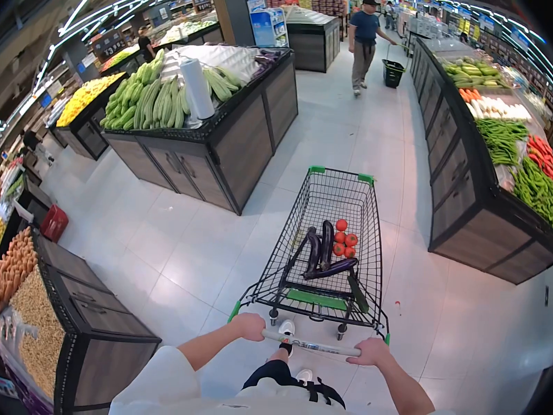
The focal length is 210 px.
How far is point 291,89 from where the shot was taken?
6.586 feet

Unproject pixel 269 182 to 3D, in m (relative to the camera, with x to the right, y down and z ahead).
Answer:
(-0.064, -0.224, 1.900)

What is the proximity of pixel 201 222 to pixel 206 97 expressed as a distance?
115.8 centimetres

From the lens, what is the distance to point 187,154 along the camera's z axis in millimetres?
1287

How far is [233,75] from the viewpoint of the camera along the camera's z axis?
1300mm

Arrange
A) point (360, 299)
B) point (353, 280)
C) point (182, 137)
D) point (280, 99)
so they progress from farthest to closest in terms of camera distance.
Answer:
point (280, 99), point (182, 137), point (353, 280), point (360, 299)

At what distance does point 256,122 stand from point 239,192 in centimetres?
57.2

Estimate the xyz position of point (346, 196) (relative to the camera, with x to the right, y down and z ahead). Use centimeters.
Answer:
(39.5, -6.1, 116.2)

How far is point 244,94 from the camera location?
1.304 meters

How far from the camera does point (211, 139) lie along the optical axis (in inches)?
45.35

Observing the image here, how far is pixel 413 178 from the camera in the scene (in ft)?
5.801

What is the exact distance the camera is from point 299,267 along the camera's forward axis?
45.66 inches

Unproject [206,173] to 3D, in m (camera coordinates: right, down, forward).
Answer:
(-0.478, -0.235, 1.388)

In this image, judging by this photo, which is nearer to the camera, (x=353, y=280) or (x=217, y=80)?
(x=353, y=280)

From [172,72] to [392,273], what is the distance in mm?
2211

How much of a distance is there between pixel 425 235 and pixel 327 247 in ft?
3.557

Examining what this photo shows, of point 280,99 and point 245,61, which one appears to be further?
point 280,99

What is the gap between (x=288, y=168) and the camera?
195.7 cm

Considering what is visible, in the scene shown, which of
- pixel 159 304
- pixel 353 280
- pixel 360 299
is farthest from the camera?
pixel 159 304

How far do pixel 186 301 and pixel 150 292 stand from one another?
36.7cm

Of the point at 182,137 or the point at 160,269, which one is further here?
the point at 160,269

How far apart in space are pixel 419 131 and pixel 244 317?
8.699 ft

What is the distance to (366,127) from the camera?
7.093 ft
